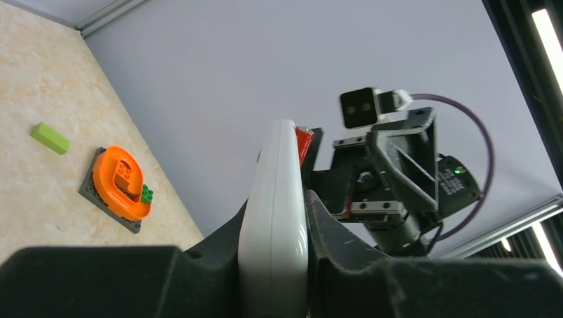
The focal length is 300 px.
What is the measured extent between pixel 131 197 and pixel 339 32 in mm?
631

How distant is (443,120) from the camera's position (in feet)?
2.673

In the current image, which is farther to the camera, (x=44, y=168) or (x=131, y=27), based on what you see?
(x=131, y=27)

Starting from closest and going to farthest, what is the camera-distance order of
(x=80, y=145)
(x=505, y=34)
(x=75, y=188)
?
(x=75, y=188) → (x=80, y=145) → (x=505, y=34)

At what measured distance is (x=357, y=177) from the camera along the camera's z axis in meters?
0.289

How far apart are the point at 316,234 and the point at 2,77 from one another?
575mm

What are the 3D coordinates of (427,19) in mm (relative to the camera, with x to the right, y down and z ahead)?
(382, -366, 779)

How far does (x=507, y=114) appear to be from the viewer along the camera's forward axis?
0.813m

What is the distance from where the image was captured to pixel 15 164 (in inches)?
15.76

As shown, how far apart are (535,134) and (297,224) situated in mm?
1017

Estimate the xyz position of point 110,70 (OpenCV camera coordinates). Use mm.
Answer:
(-457, -236, 803)

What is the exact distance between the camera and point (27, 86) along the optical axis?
48.8 cm

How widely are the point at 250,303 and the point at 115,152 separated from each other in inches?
23.08

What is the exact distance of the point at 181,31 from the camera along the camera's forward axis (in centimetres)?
78.9

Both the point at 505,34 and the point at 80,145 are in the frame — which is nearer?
the point at 80,145

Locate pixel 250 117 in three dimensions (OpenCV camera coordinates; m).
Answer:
(-0.084, -0.114, 0.819)

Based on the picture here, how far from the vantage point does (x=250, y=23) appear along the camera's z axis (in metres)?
0.785

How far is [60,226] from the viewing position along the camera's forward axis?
417 mm

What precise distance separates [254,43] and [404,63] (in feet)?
1.314

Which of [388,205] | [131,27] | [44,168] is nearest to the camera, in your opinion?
[388,205]

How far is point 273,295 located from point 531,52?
2.808 m

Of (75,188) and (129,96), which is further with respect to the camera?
(129,96)

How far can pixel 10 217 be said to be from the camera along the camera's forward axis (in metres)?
0.360
